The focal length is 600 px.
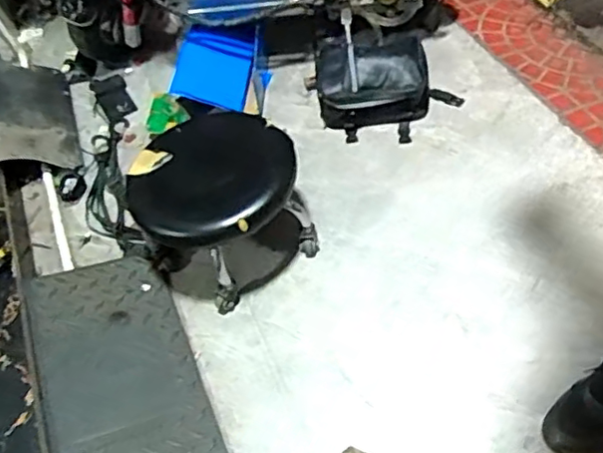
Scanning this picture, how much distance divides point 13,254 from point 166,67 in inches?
28.07

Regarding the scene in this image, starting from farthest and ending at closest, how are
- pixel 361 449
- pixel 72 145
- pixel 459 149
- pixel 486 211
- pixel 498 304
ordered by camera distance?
pixel 72 145 → pixel 459 149 → pixel 486 211 → pixel 498 304 → pixel 361 449

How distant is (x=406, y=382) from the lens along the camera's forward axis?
3.298 feet

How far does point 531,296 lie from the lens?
106.2 cm

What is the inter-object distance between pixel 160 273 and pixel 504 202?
0.72 metres

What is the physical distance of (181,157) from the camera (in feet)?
3.95

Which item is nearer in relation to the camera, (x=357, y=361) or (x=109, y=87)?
(x=357, y=361)

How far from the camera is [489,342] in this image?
1.03 metres

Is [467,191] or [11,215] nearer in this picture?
[467,191]

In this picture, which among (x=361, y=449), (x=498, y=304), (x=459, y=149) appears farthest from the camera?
(x=459, y=149)

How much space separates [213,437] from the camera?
1.02 metres

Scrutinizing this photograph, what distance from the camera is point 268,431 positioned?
1.00m

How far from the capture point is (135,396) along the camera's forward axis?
3.465 ft

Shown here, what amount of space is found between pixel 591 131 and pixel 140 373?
106.0 centimetres

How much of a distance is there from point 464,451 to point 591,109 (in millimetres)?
847

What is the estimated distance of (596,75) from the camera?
4.607 feet

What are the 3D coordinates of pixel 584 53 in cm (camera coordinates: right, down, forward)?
(70.1, -42.5, 145.4)

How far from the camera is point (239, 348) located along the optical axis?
112.0cm

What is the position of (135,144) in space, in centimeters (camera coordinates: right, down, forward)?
(-40.9, -20.1, 155.0)

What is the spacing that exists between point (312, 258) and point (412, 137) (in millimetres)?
392

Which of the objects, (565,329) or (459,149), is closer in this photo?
(565,329)

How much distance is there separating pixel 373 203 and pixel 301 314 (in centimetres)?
29.5

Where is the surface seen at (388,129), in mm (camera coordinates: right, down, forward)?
(203, -221, 1379)
